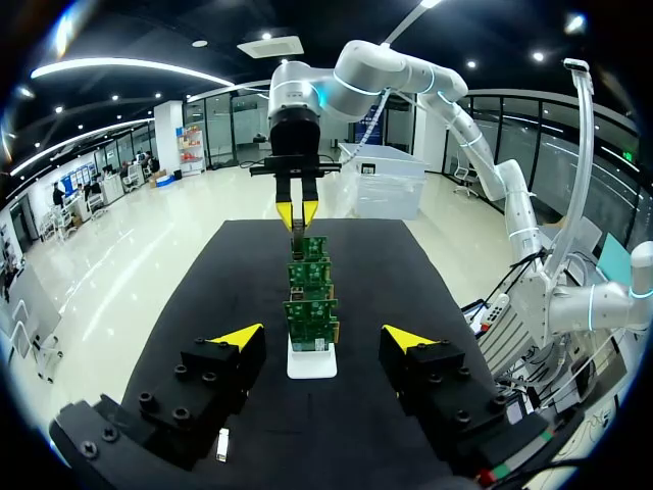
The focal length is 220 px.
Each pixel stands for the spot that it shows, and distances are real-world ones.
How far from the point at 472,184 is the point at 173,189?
7.377 meters

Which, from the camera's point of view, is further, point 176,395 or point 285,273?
point 285,273

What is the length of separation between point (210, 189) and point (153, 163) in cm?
301.2

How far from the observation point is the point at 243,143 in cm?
495.7

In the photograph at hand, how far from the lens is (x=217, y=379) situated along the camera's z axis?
5.8 cm

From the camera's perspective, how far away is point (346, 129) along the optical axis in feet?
16.172

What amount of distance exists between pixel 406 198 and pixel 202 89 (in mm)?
5941

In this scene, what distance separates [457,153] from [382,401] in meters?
5.912

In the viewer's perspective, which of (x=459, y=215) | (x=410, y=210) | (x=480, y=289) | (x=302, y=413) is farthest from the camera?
(x=459, y=215)

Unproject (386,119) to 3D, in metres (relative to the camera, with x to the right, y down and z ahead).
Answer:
(1.496, -3.358, 4.741)

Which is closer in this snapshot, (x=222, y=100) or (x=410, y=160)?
(x=410, y=160)

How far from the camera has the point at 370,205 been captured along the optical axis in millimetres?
2568

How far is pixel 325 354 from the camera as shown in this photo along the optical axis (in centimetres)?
33.1

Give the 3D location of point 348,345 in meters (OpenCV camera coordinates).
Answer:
(0.035, 0.173, 0.356)

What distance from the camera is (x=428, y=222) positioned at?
2788 millimetres

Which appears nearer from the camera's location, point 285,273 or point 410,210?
point 285,273

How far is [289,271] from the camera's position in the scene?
1.034 feet

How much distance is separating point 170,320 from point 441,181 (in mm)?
6189

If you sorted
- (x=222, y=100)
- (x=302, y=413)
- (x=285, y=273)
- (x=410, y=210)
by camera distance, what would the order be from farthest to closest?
1. (x=222, y=100)
2. (x=410, y=210)
3. (x=285, y=273)
4. (x=302, y=413)

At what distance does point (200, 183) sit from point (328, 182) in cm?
296.0

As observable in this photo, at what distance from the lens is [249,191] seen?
3520 millimetres

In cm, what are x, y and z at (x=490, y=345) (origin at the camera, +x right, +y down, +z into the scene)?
(60.1, 36.0, 57.0)

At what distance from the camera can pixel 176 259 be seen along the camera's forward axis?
6.022 feet
